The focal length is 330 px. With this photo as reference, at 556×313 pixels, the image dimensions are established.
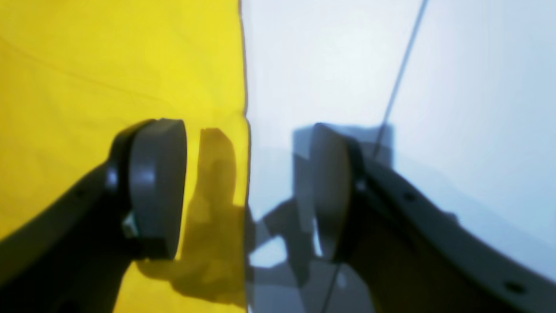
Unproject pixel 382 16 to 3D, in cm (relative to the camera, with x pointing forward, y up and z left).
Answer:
(13.1, 5.3, -3.9)

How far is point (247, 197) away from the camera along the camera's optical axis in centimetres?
15.4

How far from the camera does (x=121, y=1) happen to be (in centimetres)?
15.2

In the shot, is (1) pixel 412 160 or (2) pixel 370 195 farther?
(1) pixel 412 160

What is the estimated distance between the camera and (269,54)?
5.60 inches

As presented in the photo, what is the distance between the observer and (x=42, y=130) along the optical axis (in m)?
0.172

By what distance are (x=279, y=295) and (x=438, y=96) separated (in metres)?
0.112

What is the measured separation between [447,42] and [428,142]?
0.037m

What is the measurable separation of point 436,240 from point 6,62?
22.1 centimetres

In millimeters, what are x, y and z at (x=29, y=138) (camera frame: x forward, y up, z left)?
(175, 11, 143)

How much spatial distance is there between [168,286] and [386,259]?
0.136m

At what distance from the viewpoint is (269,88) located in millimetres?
145

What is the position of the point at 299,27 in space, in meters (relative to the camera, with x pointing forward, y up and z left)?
(0.138, 0.053, -0.008)

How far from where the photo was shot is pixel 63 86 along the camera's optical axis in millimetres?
165

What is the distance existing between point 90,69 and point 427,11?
6.09 inches

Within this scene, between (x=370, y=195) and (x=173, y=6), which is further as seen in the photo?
(x=173, y=6)

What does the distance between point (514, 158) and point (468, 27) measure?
51 millimetres

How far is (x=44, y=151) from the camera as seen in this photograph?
6.86 inches

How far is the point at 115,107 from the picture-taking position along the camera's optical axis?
161 mm

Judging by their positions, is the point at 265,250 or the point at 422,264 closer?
the point at 422,264

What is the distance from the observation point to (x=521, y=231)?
133 mm
